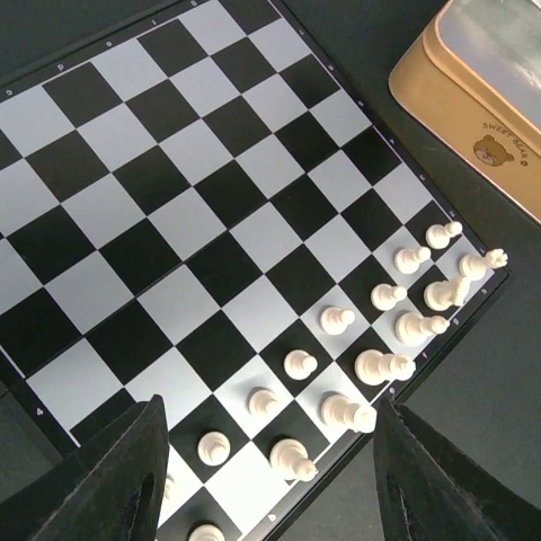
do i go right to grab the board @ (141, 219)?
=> no
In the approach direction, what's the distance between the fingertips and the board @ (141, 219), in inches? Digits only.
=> 6.1
